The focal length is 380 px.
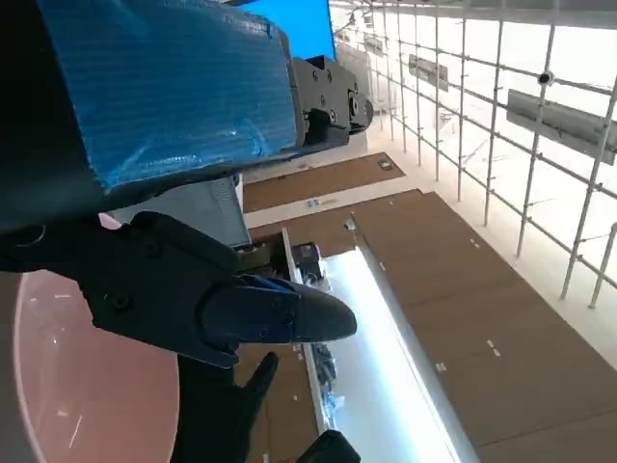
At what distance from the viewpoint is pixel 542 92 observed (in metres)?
2.847

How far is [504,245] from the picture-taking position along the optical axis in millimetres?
3340

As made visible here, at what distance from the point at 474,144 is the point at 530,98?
892 millimetres

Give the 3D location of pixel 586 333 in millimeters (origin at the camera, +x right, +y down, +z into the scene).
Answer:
(1880, 668, 2518)

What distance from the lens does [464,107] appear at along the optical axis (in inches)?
150.86

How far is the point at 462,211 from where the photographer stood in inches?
149.60

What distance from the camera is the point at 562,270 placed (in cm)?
297.6

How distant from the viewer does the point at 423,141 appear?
185.66 inches

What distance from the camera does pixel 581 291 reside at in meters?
2.769

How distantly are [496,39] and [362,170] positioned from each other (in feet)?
6.777

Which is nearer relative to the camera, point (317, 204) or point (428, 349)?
point (428, 349)

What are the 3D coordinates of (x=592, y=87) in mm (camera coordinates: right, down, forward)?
(1885, -969, 2475)

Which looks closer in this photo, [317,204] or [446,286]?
[446,286]

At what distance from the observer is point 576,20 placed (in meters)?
2.453

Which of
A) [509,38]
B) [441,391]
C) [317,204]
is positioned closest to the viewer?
[441,391]

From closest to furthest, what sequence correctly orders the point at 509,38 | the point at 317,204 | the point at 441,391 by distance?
the point at 441,391 → the point at 509,38 → the point at 317,204

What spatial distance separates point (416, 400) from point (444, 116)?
123.19 inches

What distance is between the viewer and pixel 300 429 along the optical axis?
2177 millimetres

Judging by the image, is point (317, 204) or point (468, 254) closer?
point (468, 254)

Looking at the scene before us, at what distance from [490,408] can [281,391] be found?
1.220 metres

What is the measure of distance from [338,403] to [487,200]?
2463mm

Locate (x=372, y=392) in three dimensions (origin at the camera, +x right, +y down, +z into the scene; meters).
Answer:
(0.430, 1.040, 2.478)

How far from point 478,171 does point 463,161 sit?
0.816 ft
